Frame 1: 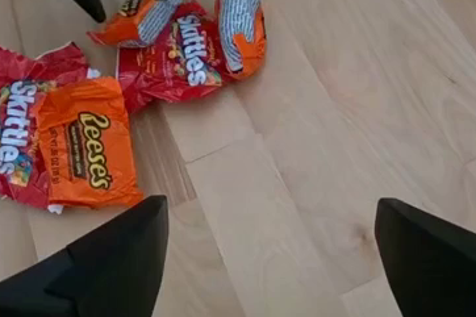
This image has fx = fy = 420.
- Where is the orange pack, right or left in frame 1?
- left
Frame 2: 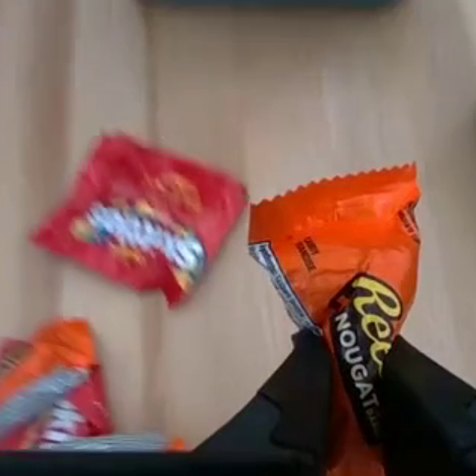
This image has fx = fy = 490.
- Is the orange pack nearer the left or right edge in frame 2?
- right
